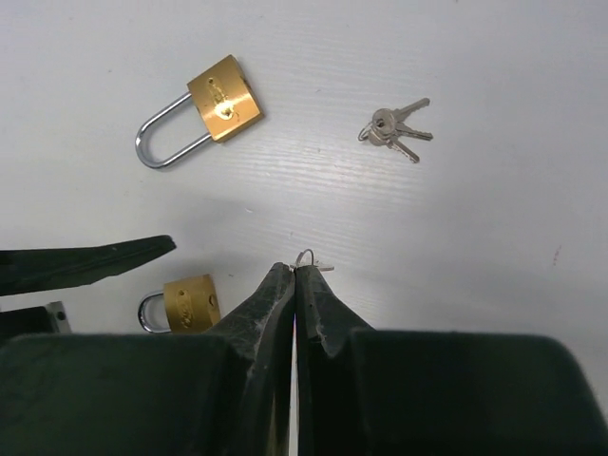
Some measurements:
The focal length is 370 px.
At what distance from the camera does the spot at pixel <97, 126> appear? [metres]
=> Approx. 0.342 metres
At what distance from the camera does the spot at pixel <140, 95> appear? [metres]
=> Approx. 0.331 metres
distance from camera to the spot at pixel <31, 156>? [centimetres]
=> Approx. 36.1 centimetres
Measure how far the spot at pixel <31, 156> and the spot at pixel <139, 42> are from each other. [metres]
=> Approx. 0.156 metres
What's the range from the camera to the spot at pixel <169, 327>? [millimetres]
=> Approx. 323 millimetres
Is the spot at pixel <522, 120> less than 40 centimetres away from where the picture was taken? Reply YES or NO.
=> YES
